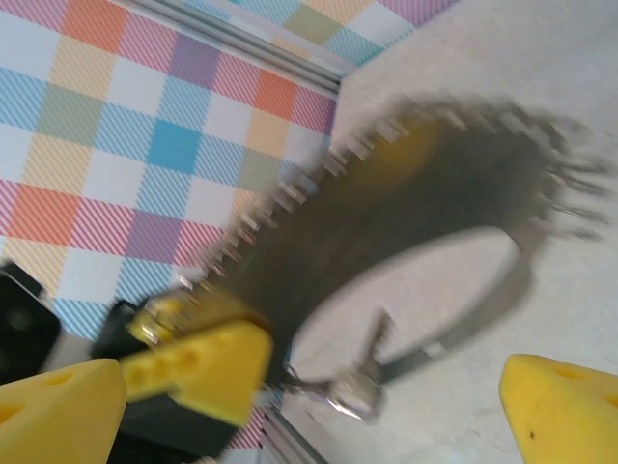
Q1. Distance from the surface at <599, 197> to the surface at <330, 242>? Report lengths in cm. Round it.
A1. About 32 cm

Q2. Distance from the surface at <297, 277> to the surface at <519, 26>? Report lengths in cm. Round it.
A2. About 48 cm

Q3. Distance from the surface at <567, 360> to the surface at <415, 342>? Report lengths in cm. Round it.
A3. About 18 cm

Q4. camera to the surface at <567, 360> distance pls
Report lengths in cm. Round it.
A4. About 32 cm

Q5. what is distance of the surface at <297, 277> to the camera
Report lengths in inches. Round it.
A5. About 5 in

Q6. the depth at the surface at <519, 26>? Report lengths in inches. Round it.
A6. About 17 in

